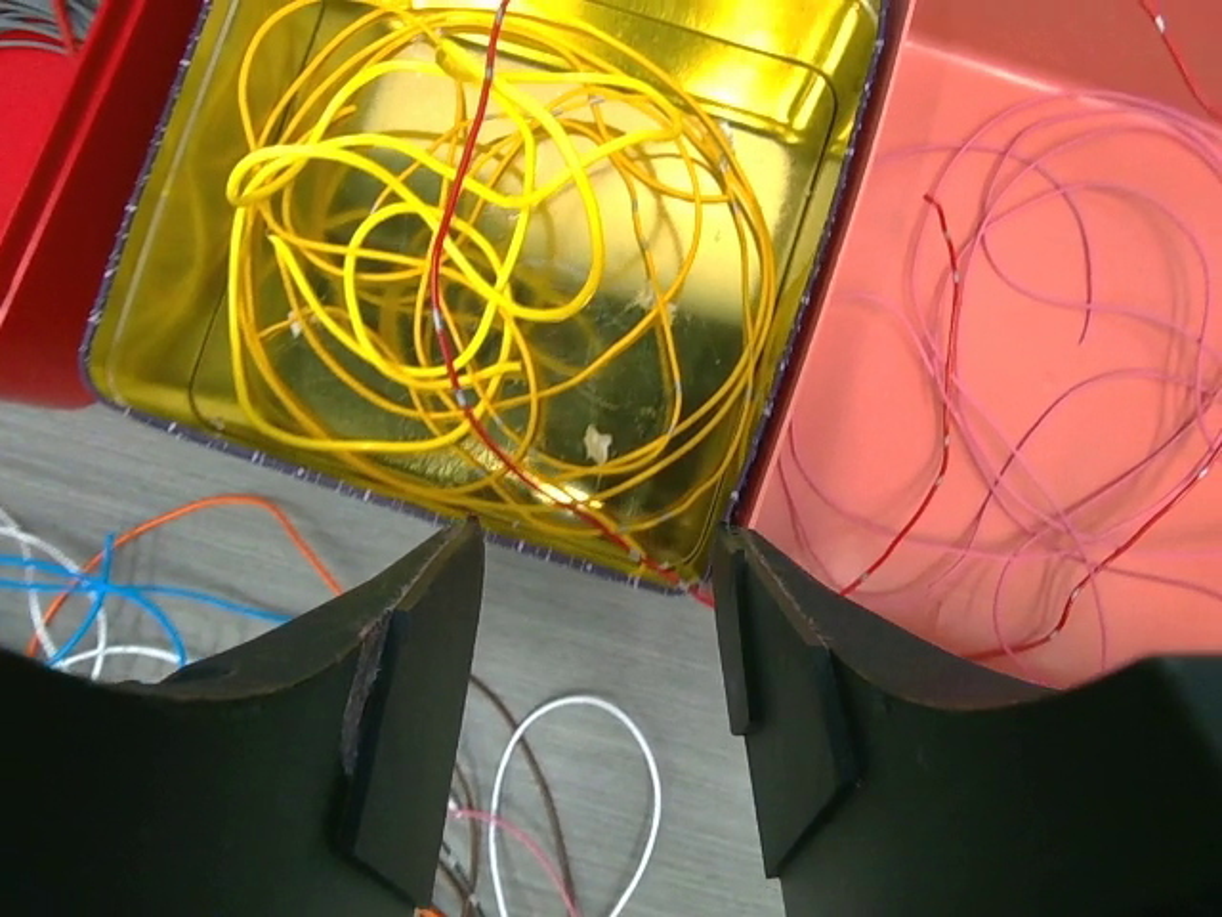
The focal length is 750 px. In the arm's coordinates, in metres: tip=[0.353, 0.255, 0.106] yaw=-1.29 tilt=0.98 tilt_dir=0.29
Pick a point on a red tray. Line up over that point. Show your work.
Red tray: pixel (83, 113)
Where the gripper would land: (604, 545)
Offset right in the picture ≈ -0.133 m
Offset up in the picture ≈ 0.108 m
Picture right, in the arm's axes = (cos(yaw), sin(yaw)) = (cos(-1.29), sin(-1.29)) = (0.277, -0.961)
Picture up, in the arm's axes = (-sin(yaw), cos(yaw)) = (0.961, 0.277)
Move = offset right × picture right + offset up × picture up = -0.133 × (0.277, -0.961) + 0.108 × (0.961, 0.277) = (0.067, 0.158) m
New position = tip + move = (0.353, 0.255) + (0.067, 0.158) = (0.420, 0.413) m
Length of the move = √(0.067² + 0.158²) = 0.172 m
Lined up already (within 0.02 m)? 0.172 ≥ 0.02, so no
